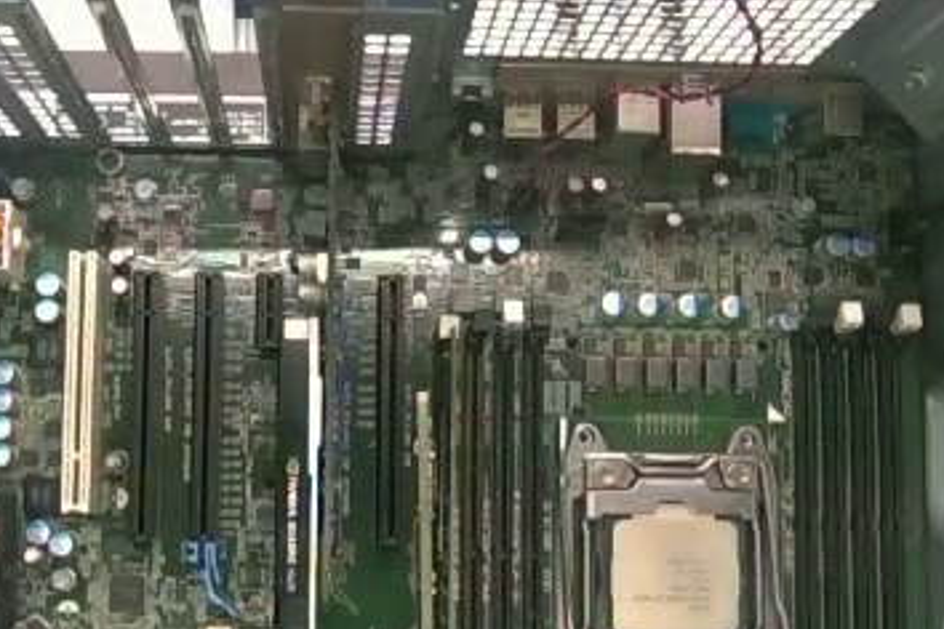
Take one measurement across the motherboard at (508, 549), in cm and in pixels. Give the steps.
Physical size ≈ 30.8 cm
Opposite edges: (1, 562), (916, 539)
Size in pixels = √((916 - 1)² + (562 - 539)²) = 915 px
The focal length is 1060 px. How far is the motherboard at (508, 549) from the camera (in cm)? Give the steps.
Depth = focal length · physical size / size in pixels = 1060 · 30.8 / 915 = 35.7 cm
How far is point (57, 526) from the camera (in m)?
0.350
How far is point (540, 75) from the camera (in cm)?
33.8
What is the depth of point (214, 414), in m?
0.354
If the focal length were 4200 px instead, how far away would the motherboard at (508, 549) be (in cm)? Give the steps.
Depth = focal length · physical size / size in pixels = 4200 · 30.8 / 915 = 141.4 cm
